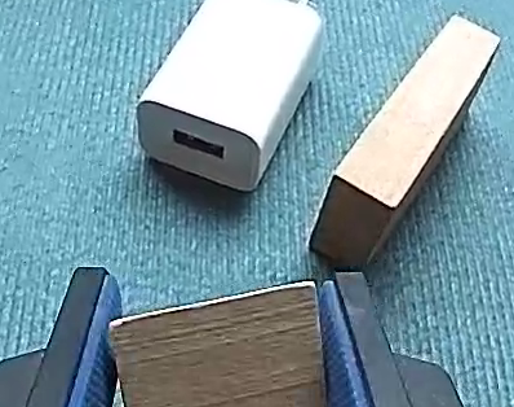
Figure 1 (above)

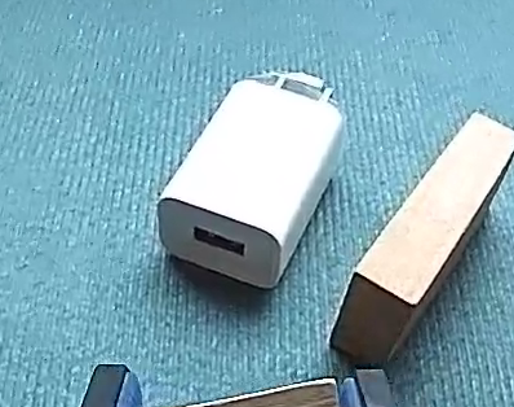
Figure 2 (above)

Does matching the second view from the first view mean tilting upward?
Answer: Yes
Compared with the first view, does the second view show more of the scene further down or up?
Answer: Up
